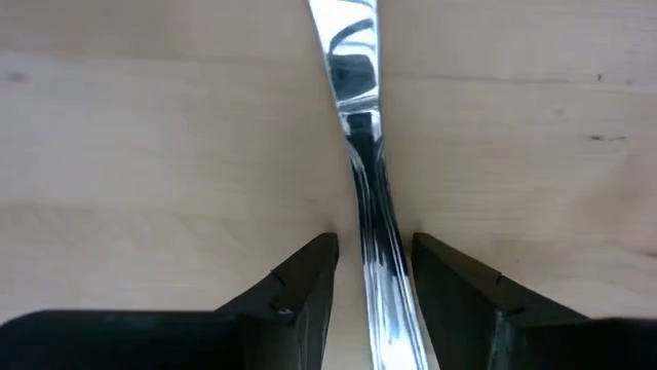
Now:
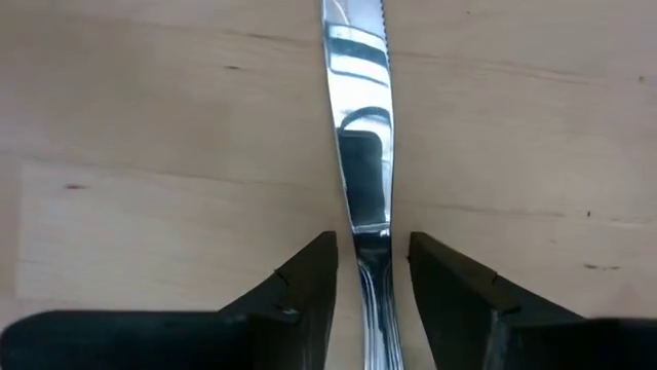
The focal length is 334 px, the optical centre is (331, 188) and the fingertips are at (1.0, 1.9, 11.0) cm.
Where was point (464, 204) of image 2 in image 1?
[460, 74]
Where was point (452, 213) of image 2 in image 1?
[447, 83]
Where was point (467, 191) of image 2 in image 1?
[464, 59]
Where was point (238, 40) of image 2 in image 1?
out of view
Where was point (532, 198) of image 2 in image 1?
[534, 63]
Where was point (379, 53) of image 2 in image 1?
out of view
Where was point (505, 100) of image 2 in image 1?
out of view
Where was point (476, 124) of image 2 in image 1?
out of view
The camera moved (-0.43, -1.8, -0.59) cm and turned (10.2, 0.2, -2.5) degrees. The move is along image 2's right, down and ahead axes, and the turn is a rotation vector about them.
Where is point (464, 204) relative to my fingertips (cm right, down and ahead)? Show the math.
Match in image 1: (460, 74)
Lens distortion: small
Without the rotation = (460, 74) rotated by (-10.2, -0.2, 2.5) degrees = (457, 143)
Disparity in y = 143 - 204 = -61 px
Pixels from centre = 143 - 188 = -45 px
Depth = (focal length * move down - pixels from centre * move ahead) / disparity = (334 * (-1.8) - (-45) * (-0.59)) / (-61) = (-601.2 - 26.55) / (-61) = -627.75 / (-61) = 10.3 cm
Right of the camera = (x - centre x) * depth / focal length = (464 - 331) * 10.3 / 334 = 4.1 cm
Down from the camera = (y - centre y) * depth / focal length = (204 - 188) * 10.3 / 334 = 0.5 cm
From the fingertips = (right, down, depth) - fingertips = (4.1, 0.5, 10.3) - (1.0, 1.9, 11.0) = (3.1, -1.4, -0.7) cm
Between the fingers? maybe
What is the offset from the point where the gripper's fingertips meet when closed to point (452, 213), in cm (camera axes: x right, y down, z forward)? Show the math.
Match in image 1: (447, 83)
Lens distortion: small
Without the rotation = (447, 83) rotated by (-10.2, -0.2, 2.5) degrees = (444, 150)
Disparity in y = 150 - 213 = -63 px
Pixels from centre = 150 - 188 = -38 px
Depth = (focal length * move down - pixels from centre * move ahead) / disparity = (334 * (-1.8) - (-38) * (-0.59)) / (-63) = (-601.2 - 22.42) / (-63) = -623.62 / (-63) = 9.9 cm
Right of the camera = (x - centre x) * depth / focal length = (452 - 331) * 9.9 / 334 = 3.6 cm
Down from the camera = (y - centre y) * depth / focal length = (213 - 188) * 9.9 / 334 = 0.7 cm
From the fingertips = (right, down, depth) - fingertips = (3.6, 0.7, 9.9) - (1.0, 1.9, 11.0) = (2.6, -1.2, -1.1) cm
Between the fingers? maybe
